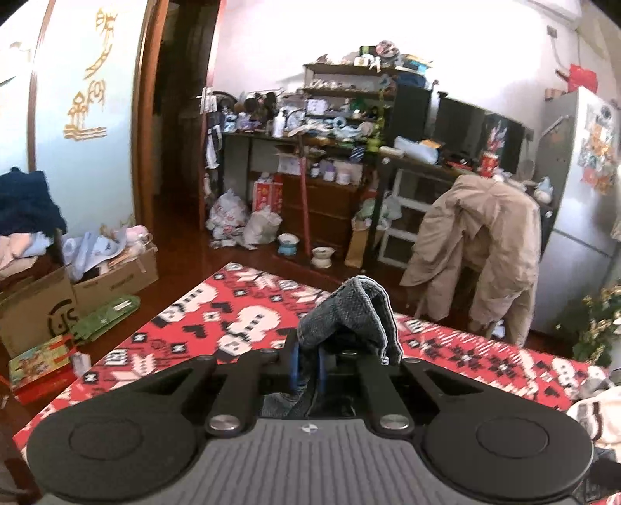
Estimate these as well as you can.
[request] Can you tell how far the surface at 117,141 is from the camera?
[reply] 120 centimetres from the camera.
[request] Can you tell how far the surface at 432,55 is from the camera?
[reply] 138 centimetres from the camera.
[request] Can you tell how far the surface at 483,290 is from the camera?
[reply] 94 centimetres from the camera.
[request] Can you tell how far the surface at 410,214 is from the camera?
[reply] 175 centimetres from the camera.
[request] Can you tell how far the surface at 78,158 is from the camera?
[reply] 101 centimetres from the camera.
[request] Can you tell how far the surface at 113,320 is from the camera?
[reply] 105 centimetres from the camera.
